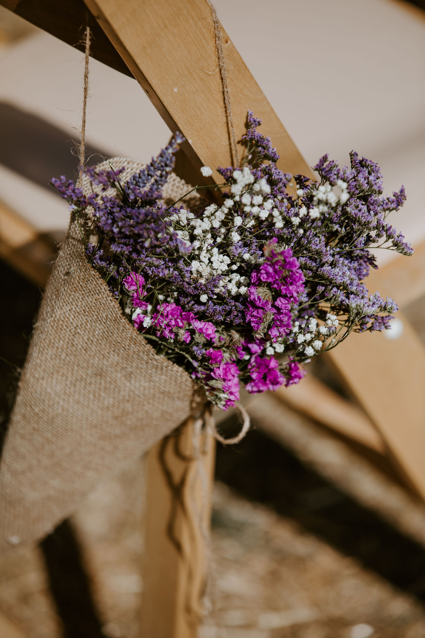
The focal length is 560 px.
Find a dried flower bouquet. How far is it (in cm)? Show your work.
Pixel: (243, 261)
Edge pixels: (87, 254), (408, 254)
Size in the image = 408 - 87 = 321 px
Real size ~ 17.5 cm
Distance from the camera = focal length * real size / size in the image = 560 * 17.5 / 321 = 30.5 cm
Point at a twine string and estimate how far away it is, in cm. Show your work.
Pixel: (85, 95)
Edge pixels: (80, 185), (88, 26)
Size in the image = sqrt((88 - 80)**2 + (185 - 26)**2) = 159 px
Real size ~ 8.6 cm
Distance from the camera = focal length * real size / size in the image = 560 * 8.6 / 159 = 30.3 cm
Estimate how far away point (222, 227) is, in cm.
30.1
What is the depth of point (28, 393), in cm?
38.2
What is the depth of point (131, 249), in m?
0.29
